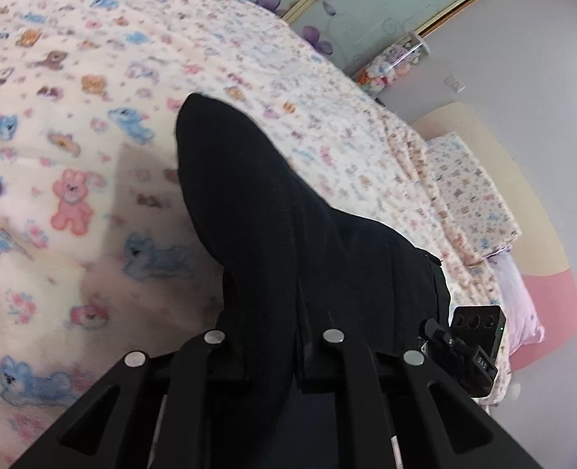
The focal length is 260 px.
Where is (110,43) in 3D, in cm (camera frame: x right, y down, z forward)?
(-21.5, -23.3, 20.0)

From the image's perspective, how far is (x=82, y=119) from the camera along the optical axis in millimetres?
151

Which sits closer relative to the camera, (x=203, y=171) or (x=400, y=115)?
(x=203, y=171)

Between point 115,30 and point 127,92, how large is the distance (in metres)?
0.15

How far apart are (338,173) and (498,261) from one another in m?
0.88

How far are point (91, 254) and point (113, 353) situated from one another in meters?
0.06

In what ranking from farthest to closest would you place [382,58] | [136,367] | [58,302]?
[382,58], [58,302], [136,367]

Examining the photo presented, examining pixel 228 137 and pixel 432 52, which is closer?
pixel 228 137

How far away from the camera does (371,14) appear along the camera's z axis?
4.815 feet

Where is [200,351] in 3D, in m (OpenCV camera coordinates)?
(-0.026, 0.036, 0.070)

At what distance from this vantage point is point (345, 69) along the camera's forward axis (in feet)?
6.28

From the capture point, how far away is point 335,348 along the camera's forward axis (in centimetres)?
7.5

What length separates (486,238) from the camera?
2.804 feet

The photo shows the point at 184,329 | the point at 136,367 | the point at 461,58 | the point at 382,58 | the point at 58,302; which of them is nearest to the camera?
the point at 136,367

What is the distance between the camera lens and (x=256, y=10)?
76.6 centimetres

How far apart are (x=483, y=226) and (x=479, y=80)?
3.837 ft

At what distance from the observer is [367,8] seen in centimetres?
142.1

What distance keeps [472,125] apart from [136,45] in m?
1.63

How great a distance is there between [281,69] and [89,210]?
0.62 meters

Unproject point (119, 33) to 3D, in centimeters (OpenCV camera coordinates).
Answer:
(-22.3, -26.7, 21.6)

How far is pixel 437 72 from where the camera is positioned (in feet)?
4.79

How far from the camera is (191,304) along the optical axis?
165mm

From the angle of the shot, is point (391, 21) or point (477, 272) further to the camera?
point (391, 21)
